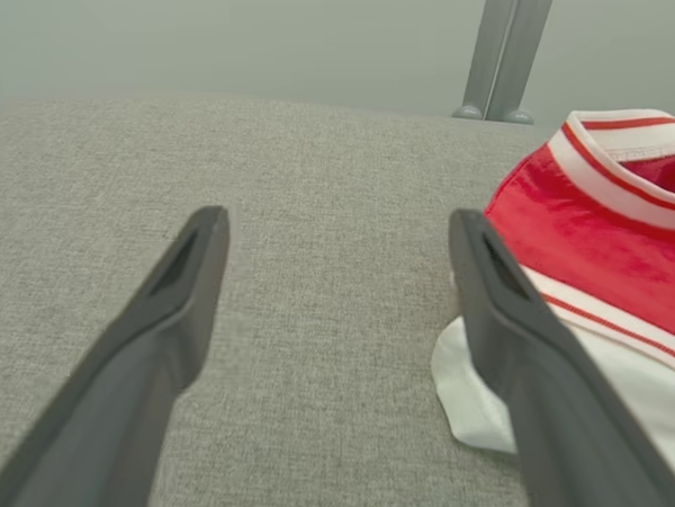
Depth estimate for the surface at <651, 260>, please. (in inches) Roughly is fine. About 9 inches
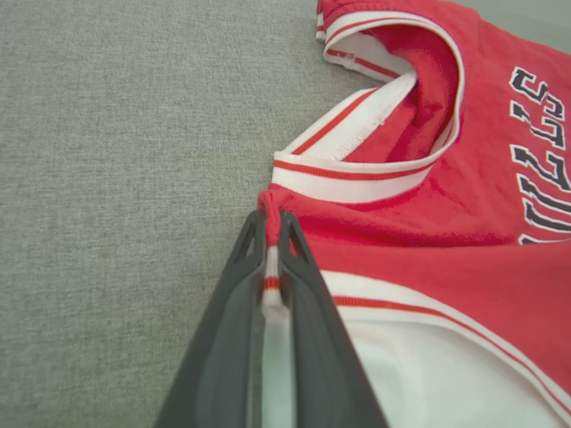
Depth estimate for the surface at <109, 172>, please. (in inches) Roughly is fine. About 5 inches
